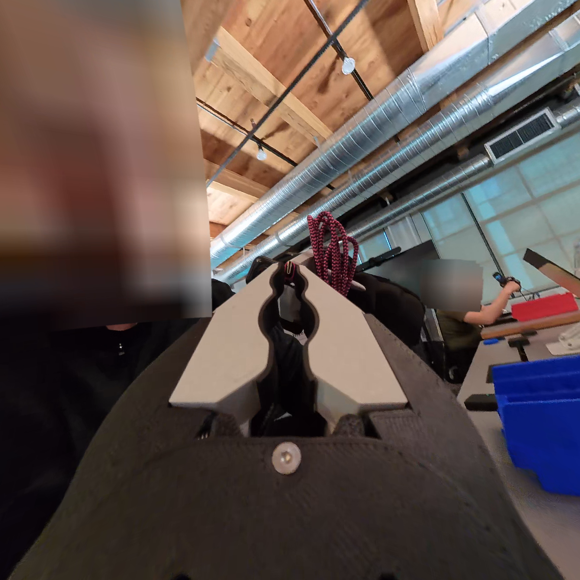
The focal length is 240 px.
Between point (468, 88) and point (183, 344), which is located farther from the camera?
point (468, 88)

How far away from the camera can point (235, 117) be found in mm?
2724

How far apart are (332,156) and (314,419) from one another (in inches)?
116.37

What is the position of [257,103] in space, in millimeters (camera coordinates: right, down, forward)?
(-352, -2009, 2617)

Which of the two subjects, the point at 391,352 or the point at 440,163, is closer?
the point at 391,352

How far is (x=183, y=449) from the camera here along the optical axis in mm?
51

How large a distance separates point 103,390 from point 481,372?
1.082 m

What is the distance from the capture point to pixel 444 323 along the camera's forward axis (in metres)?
1.948

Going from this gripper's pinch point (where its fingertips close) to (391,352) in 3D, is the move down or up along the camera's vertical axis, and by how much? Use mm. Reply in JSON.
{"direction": "down", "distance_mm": 34}

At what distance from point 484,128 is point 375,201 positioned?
6.100ft

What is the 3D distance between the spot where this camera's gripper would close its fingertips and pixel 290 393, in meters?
0.343

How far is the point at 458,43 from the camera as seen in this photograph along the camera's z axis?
6.700 ft

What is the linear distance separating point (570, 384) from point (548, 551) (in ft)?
0.981

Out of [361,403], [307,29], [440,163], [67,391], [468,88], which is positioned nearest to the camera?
[361,403]

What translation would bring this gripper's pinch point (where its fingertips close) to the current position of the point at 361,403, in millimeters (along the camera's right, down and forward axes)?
(19, 44, -89)

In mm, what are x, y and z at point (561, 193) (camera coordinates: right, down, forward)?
(4053, -1437, 3633)

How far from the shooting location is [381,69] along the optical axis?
2603mm

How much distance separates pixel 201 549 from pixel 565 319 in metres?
1.903

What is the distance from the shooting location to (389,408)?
0.207 ft

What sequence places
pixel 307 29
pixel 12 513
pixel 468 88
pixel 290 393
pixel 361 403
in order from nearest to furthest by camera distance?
pixel 361 403 < pixel 12 513 < pixel 290 393 < pixel 307 29 < pixel 468 88

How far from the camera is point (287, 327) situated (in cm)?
23.5

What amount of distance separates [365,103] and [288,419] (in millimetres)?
3642

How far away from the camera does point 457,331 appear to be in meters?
1.914

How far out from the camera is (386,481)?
46 millimetres

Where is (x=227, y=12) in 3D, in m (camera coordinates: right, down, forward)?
(-0.379, -1.670, 1.463)

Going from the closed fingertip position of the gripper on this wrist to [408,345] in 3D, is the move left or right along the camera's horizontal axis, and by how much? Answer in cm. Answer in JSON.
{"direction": "right", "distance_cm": 11.0}

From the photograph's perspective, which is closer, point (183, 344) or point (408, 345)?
point (183, 344)
